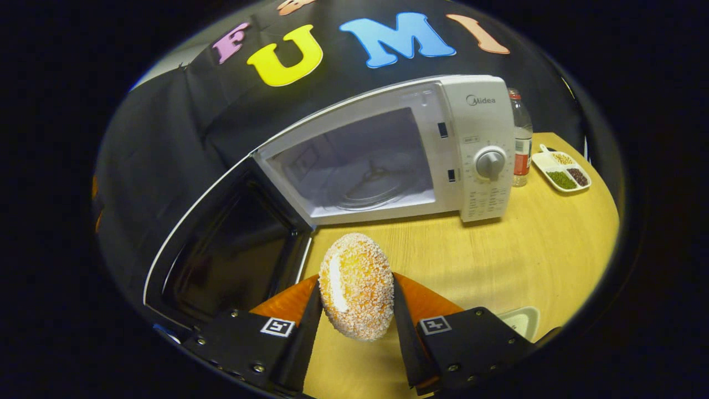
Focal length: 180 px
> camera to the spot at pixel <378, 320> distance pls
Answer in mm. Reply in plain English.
In camera coordinates, the spot at pixel <378, 320> has a depth of 95 mm.
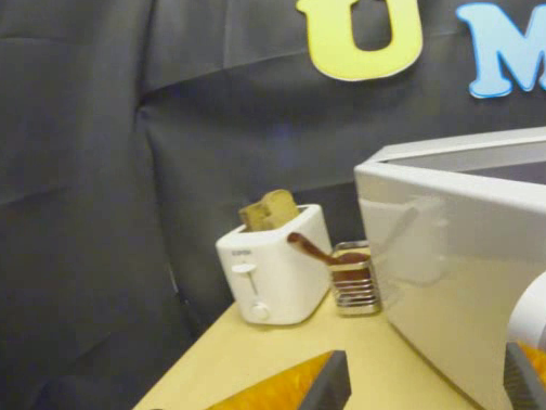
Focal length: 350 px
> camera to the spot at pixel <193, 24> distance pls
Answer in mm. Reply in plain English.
In camera coordinates, the spot at pixel <193, 24> has a depth of 921 mm.
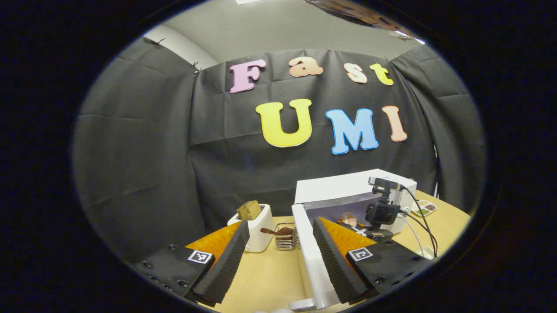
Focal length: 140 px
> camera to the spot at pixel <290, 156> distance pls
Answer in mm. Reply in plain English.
In camera coordinates, the spot at pixel <290, 156> has a depth of 785 mm.
